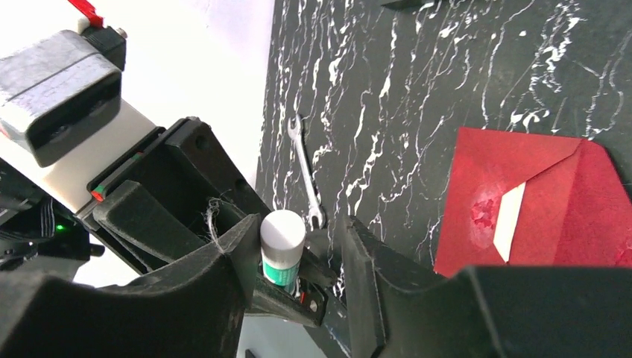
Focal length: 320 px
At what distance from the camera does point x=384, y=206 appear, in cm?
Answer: 44 cm
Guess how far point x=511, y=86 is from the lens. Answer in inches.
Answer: 12 in
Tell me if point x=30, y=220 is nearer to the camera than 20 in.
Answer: Yes
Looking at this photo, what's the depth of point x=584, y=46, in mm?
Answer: 248 mm
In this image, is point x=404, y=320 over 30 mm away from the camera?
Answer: Yes
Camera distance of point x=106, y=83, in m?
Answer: 0.12 m
